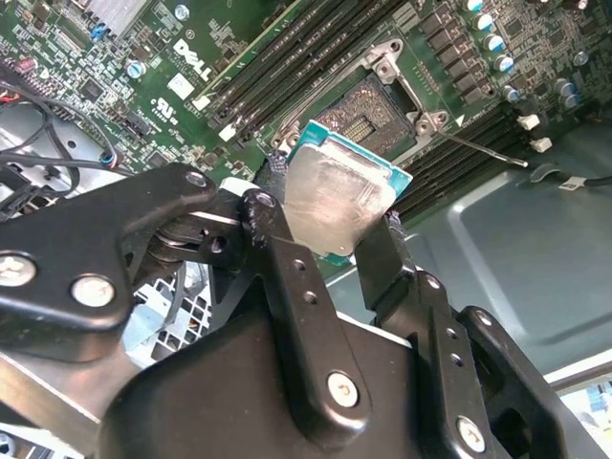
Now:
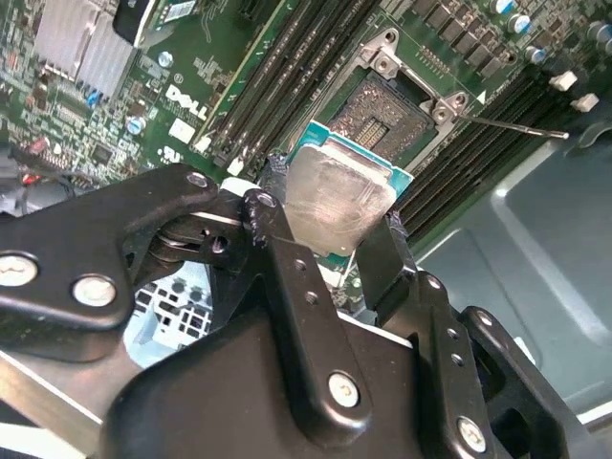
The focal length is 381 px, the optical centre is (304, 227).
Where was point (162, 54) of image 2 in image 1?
[179, 6]
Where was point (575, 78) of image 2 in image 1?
[538, 121]
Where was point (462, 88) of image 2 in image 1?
[445, 108]
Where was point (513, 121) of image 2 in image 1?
[483, 146]
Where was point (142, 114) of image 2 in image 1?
[144, 60]
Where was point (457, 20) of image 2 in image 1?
[455, 47]
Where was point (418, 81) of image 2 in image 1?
[410, 92]
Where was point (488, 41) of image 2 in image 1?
[475, 72]
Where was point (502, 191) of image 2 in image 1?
[459, 207]
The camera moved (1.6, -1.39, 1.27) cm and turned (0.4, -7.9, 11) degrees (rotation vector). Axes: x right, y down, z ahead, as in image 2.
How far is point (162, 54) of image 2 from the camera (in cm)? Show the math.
In image 1: (179, 6)
Lens distortion: small
Without the rotation = (179, 6) rotated by (-0.4, 7.9, -11) degrees = (198, 40)
Shift in x = 198 - 162 = 36 px
Pixels from centre = 198 - 304 = -106 px
Depth = (focal length * move right - pixels from centre * move ahead) / shift = (381 * 1.6 - (-106) * 1.27) / 36 = (609.6 - (-134.62)) / 36 = 744.22 / 36 = 20.7 cm
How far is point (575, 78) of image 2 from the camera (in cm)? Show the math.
In image 1: (538, 121)
Lens distortion: small
Without the rotation = (538, 121) rotated by (-0.4, 7.9, -11) degrees = (589, 61)
Shift in y = 61 - 78 = -17 px
Pixels from centre = 61 - 227 = -166 px
Depth = (focal length * move down - pixels from centre * move ahead) / shift = (381 * (-1.39) - (-166) * 1.27) / (-17) = (-529.59 - (-210.82)) / (-17) = -318.77 / (-17) = 18.8 cm
